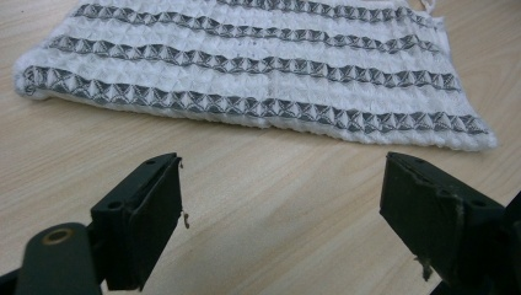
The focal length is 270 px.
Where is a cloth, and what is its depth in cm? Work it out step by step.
Location: (336, 69)
Edges: (31, 49), (457, 76)
Size in the image = √((457 - 31)² + (76 - 49)²) = 427 px
True size ≈ 27.0 cm
Distance from the camera = focal length · true size / size in the image = 270 · 27.0 / 427 = 17.1 cm
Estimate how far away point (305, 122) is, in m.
0.147
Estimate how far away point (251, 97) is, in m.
0.154
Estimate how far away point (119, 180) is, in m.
0.126
